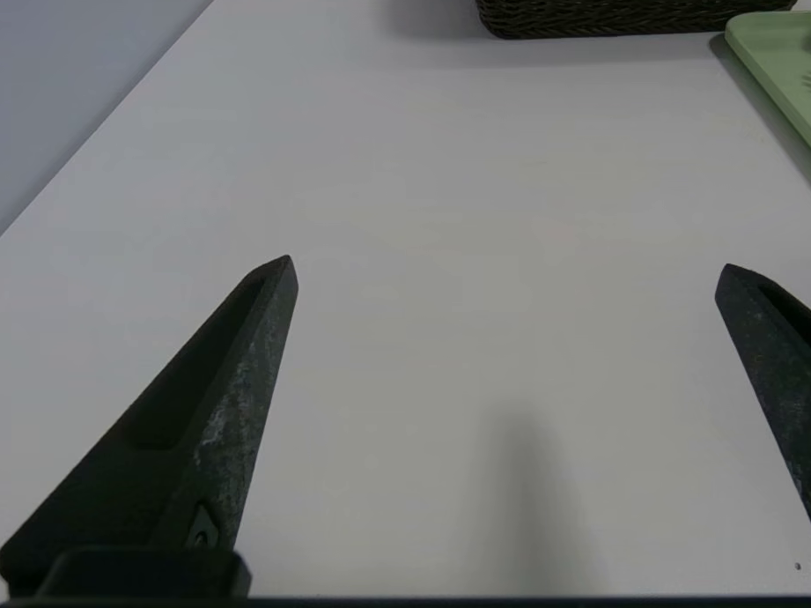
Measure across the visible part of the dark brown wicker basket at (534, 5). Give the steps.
Real size ≈ 22.9 cm
Edges: (477, 6), (791, 6)
Size in pixels = 791 − 477 = 314 px
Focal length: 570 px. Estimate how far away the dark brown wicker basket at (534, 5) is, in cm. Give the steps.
Depth = focal length × real size ÷ size in pixels = 570 × 22.9 ÷ 314 = 41.6 cm
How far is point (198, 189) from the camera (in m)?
0.32
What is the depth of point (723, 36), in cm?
42.0
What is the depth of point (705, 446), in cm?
19.5
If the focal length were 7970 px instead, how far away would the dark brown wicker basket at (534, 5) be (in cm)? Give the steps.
Depth = focal length × real size ÷ size in pixels = 7970 × 22.9 ÷ 314 = 581.3 cm
